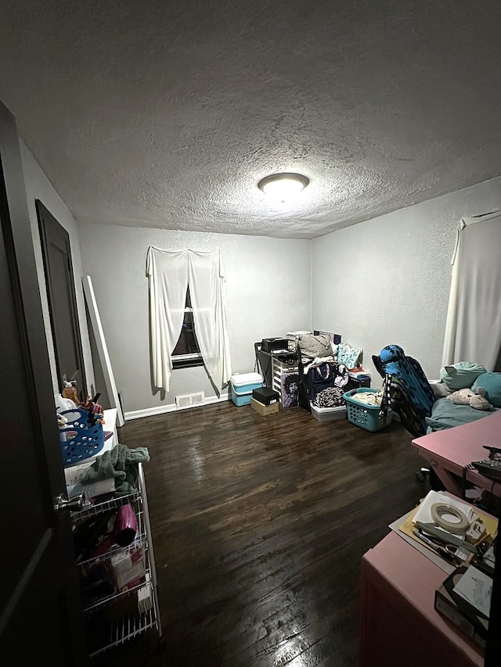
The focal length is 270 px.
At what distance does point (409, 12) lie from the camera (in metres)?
0.86

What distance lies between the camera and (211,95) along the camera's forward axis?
1196 mm

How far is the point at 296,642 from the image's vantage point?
121cm

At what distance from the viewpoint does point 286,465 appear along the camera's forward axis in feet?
8.05

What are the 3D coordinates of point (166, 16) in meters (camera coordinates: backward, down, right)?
(-0.85, -0.99, -0.26)

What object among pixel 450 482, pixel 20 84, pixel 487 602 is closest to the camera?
pixel 487 602

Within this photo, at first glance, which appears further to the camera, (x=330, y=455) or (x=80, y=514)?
(x=330, y=455)

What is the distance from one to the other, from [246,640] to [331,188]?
2.88 meters

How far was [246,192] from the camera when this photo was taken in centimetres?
229

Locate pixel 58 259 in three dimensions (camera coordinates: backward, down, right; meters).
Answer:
(-2.05, -0.56, -1.44)

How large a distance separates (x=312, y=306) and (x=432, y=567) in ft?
12.7

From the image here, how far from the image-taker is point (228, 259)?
3836 millimetres

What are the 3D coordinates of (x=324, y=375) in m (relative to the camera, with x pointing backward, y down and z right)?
(-3.57, 0.55, 0.96)

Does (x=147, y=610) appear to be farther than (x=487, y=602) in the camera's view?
Yes

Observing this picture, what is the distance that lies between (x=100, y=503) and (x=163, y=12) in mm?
1748

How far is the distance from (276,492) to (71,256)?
275 centimetres

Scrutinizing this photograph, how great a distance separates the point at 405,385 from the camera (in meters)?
2.21

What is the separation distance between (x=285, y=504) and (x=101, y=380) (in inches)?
99.5

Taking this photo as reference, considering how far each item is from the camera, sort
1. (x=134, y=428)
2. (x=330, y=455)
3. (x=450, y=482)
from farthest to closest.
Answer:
(x=134, y=428)
(x=330, y=455)
(x=450, y=482)

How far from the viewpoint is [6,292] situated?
26.4 inches

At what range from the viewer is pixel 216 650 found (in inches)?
46.9

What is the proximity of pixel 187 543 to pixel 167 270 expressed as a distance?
2.82 meters

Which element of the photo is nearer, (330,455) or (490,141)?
(490,141)
